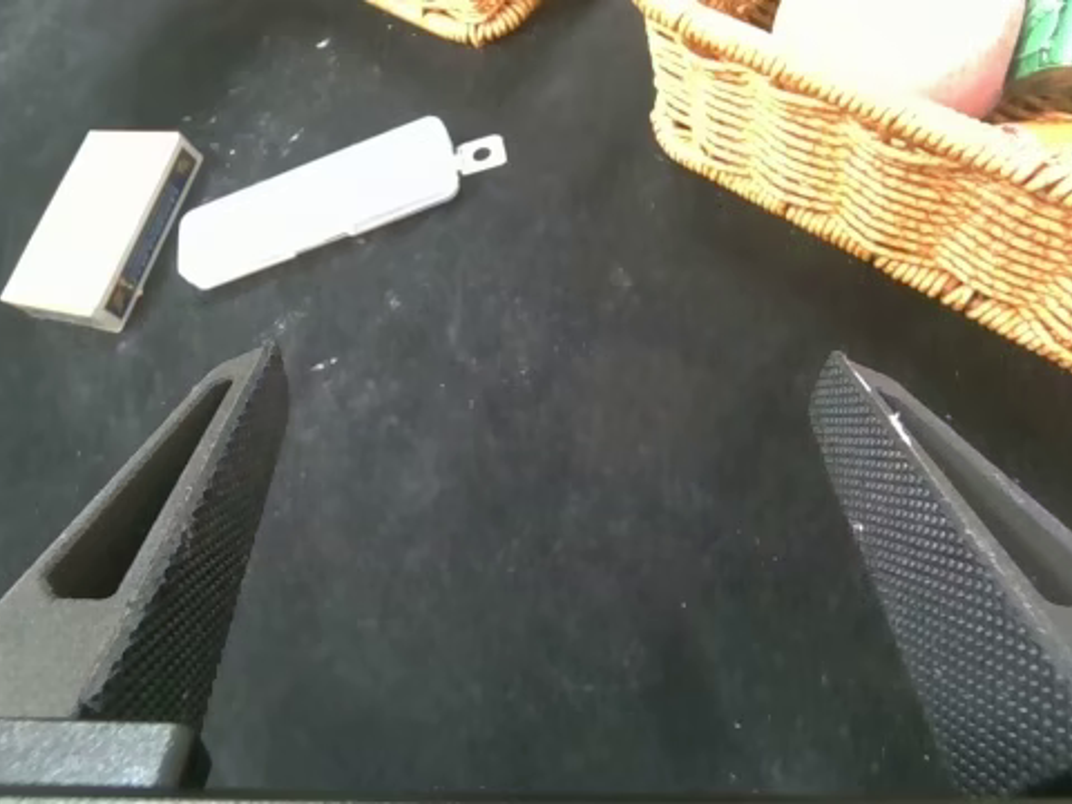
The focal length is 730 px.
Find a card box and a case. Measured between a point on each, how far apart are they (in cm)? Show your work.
Card box: at (99, 228), depth: about 32.9 cm
Case: at (322, 202), depth: about 30.1 cm
Gap across the image: about 10.9 cm
Depth gap = 32.9 - 30.1 = 2.8 cm
Total distance = sqrt(gap across the image^2 + depth gap^2) = sqrt(10.9^2 + 2.8^2) = 11.3 cm
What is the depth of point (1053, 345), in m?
0.20
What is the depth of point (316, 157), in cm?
32.6
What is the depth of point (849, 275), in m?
0.23
